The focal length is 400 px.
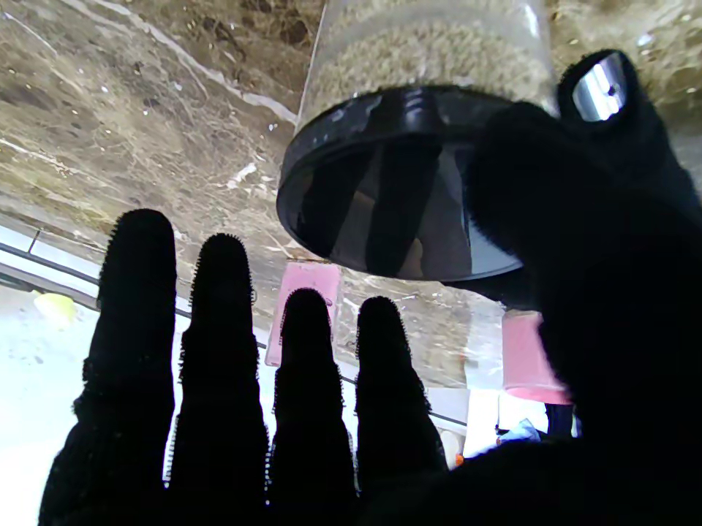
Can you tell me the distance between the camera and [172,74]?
195mm

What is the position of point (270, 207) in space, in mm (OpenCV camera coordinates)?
(-62, -43, 305)

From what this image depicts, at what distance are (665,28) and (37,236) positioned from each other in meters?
0.555

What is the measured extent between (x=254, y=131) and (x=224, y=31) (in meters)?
0.062

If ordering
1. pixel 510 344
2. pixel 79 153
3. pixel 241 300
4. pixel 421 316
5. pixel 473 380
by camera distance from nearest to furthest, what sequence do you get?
1. pixel 241 300
2. pixel 79 153
3. pixel 510 344
4. pixel 421 316
5. pixel 473 380

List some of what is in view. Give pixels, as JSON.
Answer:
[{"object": "black lid", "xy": [385, 190]}]

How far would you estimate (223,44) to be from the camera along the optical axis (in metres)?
0.176

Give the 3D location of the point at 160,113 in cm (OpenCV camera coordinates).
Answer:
(-11.0, -8.6, 22.1)

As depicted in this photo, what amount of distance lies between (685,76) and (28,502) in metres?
0.584

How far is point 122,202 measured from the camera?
329 mm

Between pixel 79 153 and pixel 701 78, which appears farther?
pixel 79 153

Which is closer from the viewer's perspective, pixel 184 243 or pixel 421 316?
pixel 184 243

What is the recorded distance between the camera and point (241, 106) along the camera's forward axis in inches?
8.27

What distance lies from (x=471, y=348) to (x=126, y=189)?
0.492 m

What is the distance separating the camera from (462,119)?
0.315 ft

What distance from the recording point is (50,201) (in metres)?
0.343

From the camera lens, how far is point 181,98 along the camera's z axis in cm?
20.9

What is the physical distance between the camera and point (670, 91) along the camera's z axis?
0.178m
